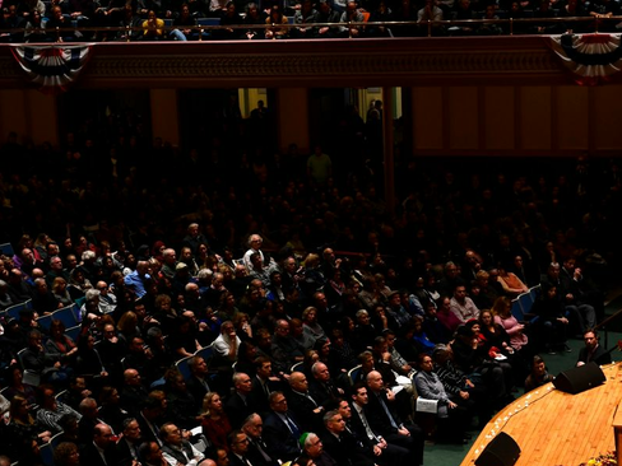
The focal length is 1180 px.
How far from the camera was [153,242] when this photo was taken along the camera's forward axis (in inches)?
673

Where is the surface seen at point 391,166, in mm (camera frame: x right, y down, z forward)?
(1225, -1014, 17859)

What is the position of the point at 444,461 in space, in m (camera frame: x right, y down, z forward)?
(1.30, 2.24, 11.55)

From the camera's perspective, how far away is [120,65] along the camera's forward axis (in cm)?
1848

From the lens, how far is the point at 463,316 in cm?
1371

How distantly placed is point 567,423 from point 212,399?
3.55m

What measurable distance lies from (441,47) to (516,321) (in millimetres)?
4567

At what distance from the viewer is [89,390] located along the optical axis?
37.2 ft

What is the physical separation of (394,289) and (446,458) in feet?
13.9

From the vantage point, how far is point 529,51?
1612 centimetres

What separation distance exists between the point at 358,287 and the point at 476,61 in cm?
402

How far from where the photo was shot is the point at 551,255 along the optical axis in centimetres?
1526

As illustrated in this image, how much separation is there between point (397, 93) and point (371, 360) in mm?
12563

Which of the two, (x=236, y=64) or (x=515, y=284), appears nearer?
(x=515, y=284)

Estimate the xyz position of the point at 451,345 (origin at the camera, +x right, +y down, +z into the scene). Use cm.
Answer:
(151, 121, 1267)

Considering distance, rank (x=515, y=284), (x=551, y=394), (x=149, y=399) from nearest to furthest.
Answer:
(x=149, y=399), (x=551, y=394), (x=515, y=284)

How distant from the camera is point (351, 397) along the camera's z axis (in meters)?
10.9

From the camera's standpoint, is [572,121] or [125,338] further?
[572,121]

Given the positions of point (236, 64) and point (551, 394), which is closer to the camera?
point (551, 394)

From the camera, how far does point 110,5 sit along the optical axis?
19.3 meters

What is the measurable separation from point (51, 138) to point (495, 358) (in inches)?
591

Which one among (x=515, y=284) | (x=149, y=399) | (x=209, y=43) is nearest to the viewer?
(x=149, y=399)

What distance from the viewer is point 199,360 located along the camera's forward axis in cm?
1134
